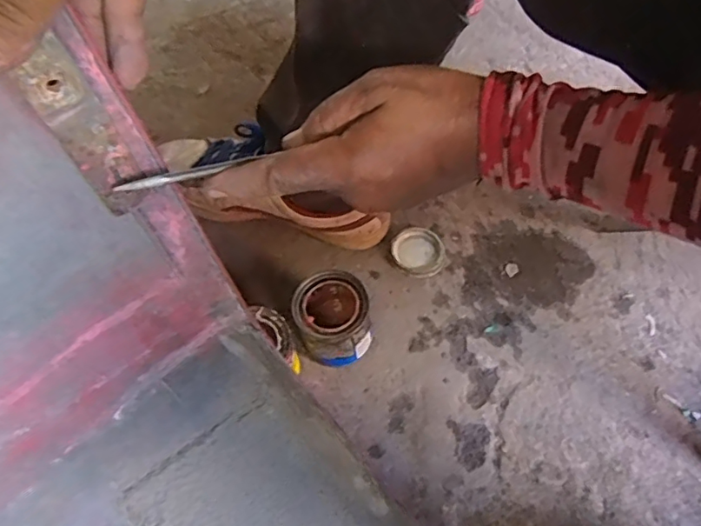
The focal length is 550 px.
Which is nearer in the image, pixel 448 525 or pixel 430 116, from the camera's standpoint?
pixel 430 116

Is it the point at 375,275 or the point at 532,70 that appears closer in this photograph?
the point at 375,275

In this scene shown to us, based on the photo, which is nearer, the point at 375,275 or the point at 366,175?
the point at 366,175

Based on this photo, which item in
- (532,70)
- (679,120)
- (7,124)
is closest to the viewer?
(679,120)

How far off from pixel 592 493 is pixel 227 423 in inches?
13.41

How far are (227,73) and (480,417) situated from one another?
57.4 centimetres

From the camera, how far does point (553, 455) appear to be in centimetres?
51.2

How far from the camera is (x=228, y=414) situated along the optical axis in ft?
1.511

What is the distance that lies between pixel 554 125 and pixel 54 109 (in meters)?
0.230

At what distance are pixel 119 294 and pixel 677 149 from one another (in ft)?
1.054

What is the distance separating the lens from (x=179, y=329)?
1.317 feet

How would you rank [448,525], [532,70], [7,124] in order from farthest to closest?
1. [532,70]
2. [448,525]
3. [7,124]

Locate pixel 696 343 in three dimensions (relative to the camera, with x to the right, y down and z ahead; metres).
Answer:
(0.374, 0.087, 0.566)

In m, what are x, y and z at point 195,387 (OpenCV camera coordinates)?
(-0.122, 0.098, 0.440)

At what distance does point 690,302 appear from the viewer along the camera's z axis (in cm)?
58.9

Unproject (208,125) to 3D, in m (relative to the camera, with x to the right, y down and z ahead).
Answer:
(-0.193, -0.189, 0.766)

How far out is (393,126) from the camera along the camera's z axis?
0.275 m

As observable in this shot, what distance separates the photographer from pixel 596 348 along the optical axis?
566 mm

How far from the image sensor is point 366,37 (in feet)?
1.259

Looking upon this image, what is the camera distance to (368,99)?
11.01 inches

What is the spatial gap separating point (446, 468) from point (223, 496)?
203mm

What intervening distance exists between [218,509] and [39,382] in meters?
0.184

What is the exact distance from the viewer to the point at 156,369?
40.8cm
